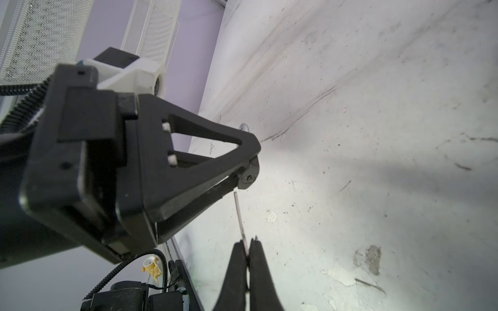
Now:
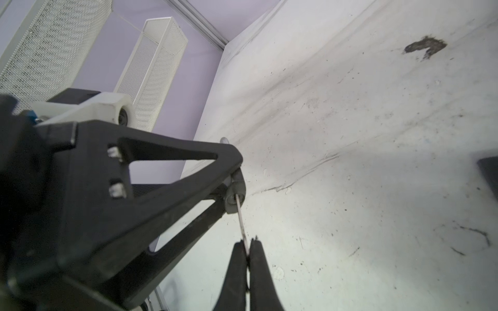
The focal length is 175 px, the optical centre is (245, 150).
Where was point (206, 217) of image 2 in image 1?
moved
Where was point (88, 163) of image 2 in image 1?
moved
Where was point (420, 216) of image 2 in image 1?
[422, 135]
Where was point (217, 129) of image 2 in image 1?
[219, 92]
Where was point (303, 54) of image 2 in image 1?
out of view
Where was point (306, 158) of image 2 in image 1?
[302, 99]
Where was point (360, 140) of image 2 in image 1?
[360, 65]
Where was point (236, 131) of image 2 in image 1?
[236, 89]
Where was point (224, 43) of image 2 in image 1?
[225, 0]
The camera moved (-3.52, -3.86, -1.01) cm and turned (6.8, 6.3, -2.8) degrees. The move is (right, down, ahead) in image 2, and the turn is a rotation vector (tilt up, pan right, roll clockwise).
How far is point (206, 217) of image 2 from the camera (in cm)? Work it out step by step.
In image 1: it moved, so can't triangulate
Depth ≈ 11.2 cm
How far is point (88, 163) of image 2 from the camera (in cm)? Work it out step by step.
In image 1: it moved, so can't triangulate
Depth ≈ 6.7 cm
